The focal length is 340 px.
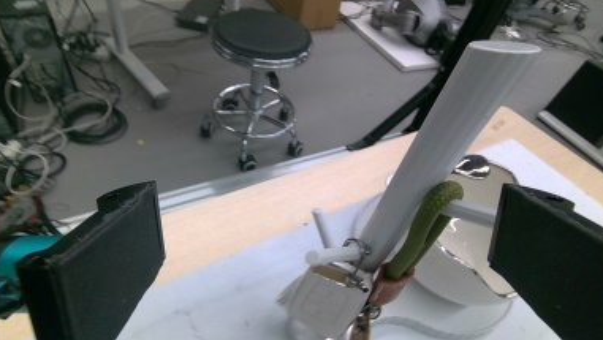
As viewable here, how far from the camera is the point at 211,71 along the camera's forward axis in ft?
5.612

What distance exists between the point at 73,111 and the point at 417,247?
1.502 m

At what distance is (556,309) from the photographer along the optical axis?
0.245ft

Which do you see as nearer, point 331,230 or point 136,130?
point 331,230

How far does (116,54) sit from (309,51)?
3.307 feet

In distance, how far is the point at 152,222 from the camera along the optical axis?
0.087 meters

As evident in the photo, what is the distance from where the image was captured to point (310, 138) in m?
1.494

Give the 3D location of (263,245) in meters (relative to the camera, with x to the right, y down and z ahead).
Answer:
(-0.038, 0.076, 0.340)

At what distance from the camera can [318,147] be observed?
1.460m

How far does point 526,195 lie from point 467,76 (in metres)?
0.049

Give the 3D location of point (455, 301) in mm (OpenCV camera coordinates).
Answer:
(130, 112, 292)

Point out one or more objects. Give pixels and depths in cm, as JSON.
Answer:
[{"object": "square white key fob", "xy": [320, 294], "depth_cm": 20.6}, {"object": "post", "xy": [442, 154], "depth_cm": 13.6}, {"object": "brown tag", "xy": [390, 288], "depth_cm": 18.6}]

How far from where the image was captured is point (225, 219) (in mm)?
375

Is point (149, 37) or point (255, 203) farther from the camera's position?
point (149, 37)

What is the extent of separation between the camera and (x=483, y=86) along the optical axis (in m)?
0.115

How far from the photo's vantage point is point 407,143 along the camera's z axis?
539 mm

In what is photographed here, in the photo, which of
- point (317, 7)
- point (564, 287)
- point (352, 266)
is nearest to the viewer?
point (564, 287)

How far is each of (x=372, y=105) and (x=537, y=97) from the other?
108.2 centimetres
